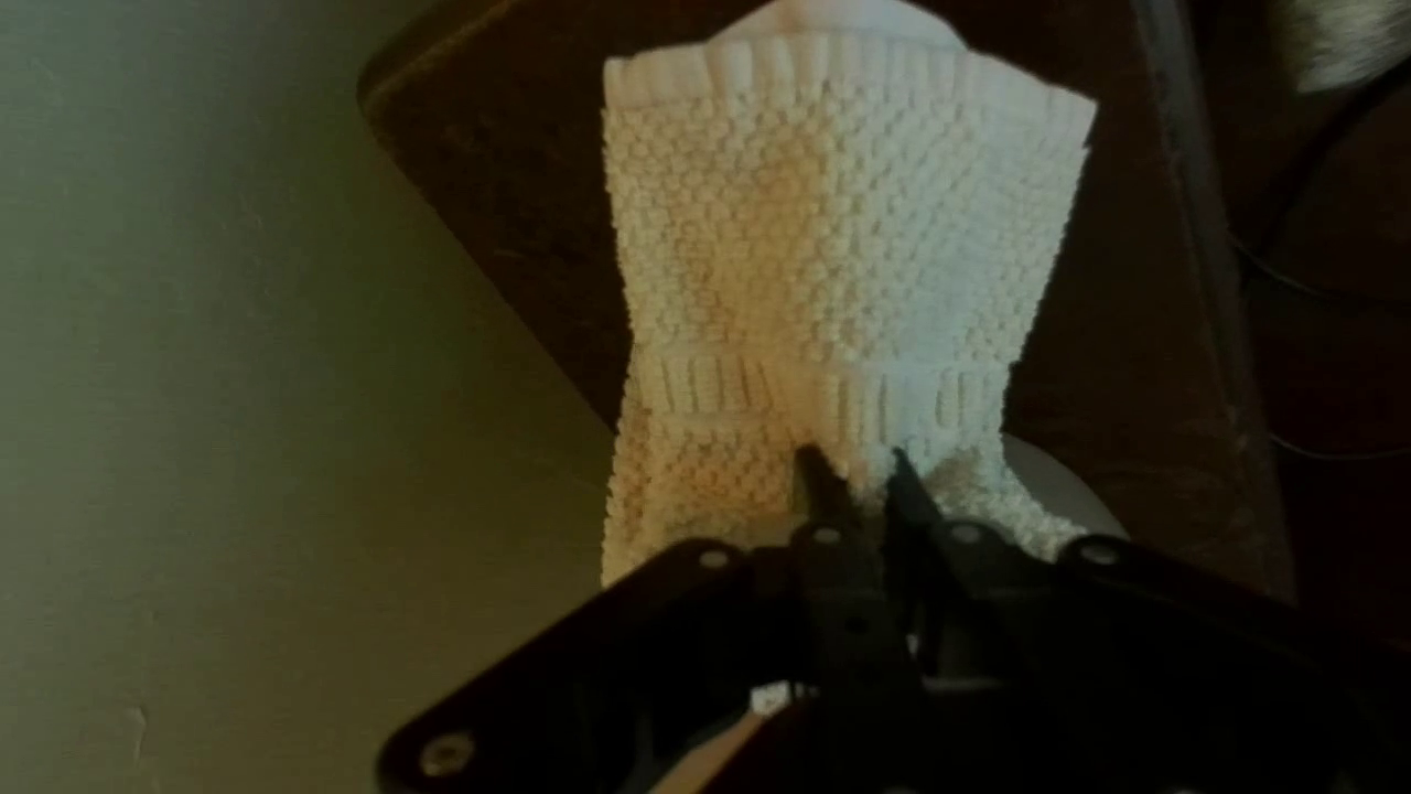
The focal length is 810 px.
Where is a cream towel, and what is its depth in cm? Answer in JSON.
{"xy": [844, 163], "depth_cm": 14.5}
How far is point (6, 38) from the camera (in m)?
0.342
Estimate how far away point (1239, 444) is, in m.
0.261
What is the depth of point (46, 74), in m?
0.351
